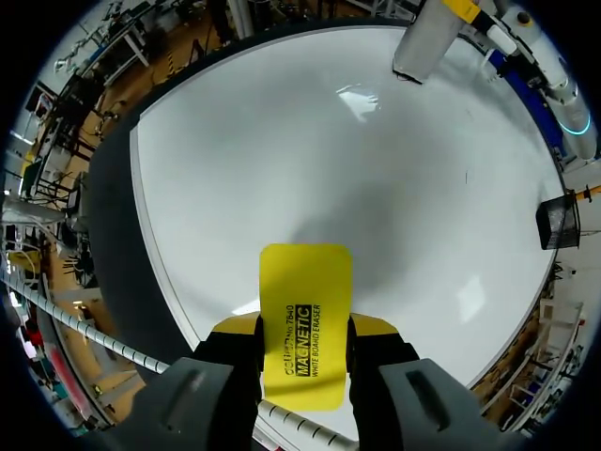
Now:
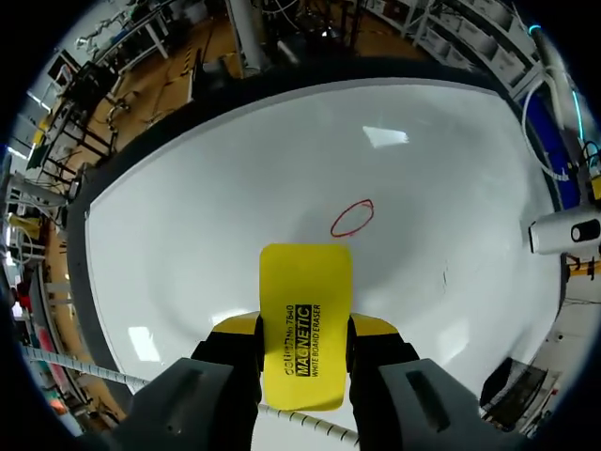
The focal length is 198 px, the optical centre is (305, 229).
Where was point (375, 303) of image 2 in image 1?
[439, 114]
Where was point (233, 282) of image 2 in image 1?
[348, 98]
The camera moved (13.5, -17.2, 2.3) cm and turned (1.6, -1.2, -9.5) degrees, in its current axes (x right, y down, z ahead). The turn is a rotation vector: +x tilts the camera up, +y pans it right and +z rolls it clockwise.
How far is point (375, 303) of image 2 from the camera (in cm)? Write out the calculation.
In image 1: (439, 114)
Lens distortion: too large to triangulate
Depth by eye ~ 15.2 cm
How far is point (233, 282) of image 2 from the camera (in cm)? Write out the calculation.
In image 1: (348, 98)
Lens distortion: too large to triangulate
Depth by eye ~ 15.7 cm
